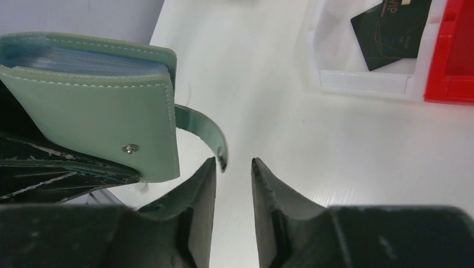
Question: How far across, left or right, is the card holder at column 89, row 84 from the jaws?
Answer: 57 millimeters left

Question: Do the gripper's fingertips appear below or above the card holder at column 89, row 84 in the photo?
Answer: Below

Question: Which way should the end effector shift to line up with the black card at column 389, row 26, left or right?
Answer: Right

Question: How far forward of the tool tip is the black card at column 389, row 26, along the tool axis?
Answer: 208 millimeters

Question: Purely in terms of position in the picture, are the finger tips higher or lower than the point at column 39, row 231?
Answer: Higher

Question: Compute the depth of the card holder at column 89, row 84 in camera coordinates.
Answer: 96 millimeters

